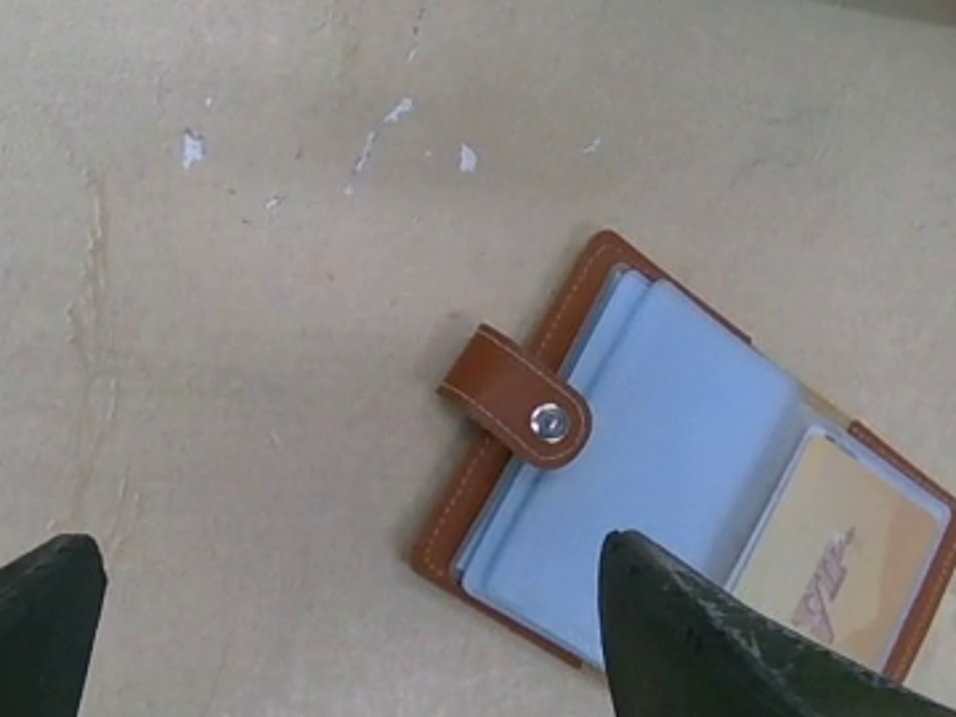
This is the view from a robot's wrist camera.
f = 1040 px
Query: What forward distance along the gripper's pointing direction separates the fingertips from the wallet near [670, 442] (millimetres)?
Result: That'd be 92 millimetres.
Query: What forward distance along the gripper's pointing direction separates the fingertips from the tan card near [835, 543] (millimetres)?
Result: That'd be 83 millimetres.
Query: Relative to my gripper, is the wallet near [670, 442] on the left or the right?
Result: Right, no doubt.
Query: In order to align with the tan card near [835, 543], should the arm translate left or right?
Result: Right, no doubt.
